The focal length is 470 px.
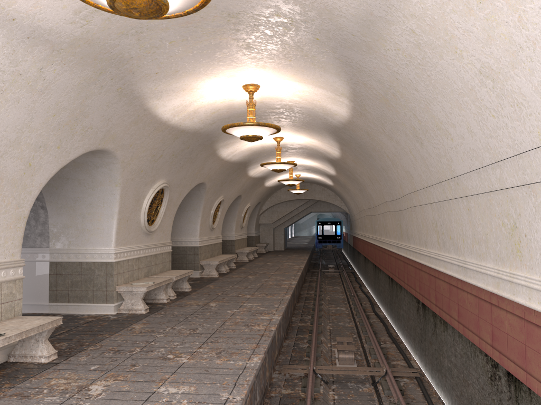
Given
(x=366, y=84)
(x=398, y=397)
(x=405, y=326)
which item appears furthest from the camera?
(x=405, y=326)

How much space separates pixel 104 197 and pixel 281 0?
545cm

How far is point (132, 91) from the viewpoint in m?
6.61

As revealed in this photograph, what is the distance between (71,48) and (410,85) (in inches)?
143

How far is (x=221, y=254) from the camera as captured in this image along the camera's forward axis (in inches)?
704

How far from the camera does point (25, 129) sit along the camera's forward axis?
5447 millimetres

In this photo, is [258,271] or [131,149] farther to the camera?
[258,271]

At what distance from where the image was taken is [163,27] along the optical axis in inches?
212

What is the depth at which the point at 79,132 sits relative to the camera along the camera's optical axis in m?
6.44

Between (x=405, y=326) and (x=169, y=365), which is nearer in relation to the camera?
(x=169, y=365)

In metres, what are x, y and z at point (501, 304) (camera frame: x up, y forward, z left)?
(-0.97, 4.46, -2.20)

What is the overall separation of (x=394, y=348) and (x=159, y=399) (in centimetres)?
680

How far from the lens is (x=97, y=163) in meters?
8.07

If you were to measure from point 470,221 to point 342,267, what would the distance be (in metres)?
22.2

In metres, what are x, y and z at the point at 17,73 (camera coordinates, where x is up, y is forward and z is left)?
(1.32, 4.76, 2.57)

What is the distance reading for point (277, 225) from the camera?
94.3 feet

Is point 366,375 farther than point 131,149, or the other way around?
point 366,375

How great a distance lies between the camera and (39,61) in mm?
4852

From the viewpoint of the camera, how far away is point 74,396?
455 centimetres

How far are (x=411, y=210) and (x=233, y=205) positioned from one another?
1263 cm

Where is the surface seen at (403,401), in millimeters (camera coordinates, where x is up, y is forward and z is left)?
(-2751, 6464, -1840)

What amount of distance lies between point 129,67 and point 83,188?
134 inches

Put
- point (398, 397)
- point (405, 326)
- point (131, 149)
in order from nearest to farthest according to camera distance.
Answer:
point (398, 397) → point (131, 149) → point (405, 326)
